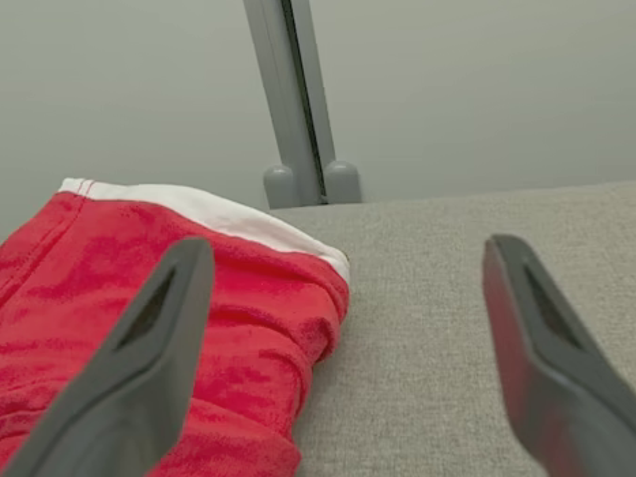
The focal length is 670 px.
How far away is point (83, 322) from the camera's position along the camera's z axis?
275 millimetres

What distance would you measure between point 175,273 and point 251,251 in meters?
0.182

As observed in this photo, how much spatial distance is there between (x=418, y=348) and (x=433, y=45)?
435 mm

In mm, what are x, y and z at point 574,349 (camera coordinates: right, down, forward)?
(32, 14, 87)

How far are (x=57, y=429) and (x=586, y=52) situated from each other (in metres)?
0.655

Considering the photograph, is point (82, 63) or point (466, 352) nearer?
point (466, 352)

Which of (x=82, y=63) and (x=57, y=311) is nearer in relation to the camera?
(x=57, y=311)

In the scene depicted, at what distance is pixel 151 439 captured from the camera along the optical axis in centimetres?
8.6

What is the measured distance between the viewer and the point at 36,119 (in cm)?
75.8

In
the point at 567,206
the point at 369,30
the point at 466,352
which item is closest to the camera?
the point at 466,352

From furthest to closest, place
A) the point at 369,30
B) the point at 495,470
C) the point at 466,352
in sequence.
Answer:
the point at 369,30
the point at 466,352
the point at 495,470

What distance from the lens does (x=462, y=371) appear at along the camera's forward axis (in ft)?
0.898

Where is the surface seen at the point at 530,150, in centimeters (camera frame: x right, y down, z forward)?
(22.2, -9.2, 69.7)

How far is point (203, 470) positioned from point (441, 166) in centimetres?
55.2

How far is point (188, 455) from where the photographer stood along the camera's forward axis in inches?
8.67

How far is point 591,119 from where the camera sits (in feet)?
2.192

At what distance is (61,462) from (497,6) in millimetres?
628

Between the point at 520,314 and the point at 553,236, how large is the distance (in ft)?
0.891

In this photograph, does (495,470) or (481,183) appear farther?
(481,183)

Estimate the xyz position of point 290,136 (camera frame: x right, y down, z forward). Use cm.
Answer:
(-3.0, -11.1, 73.4)

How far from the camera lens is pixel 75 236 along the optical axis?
0.302 meters

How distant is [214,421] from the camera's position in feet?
0.755

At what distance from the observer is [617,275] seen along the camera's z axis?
0.311 meters
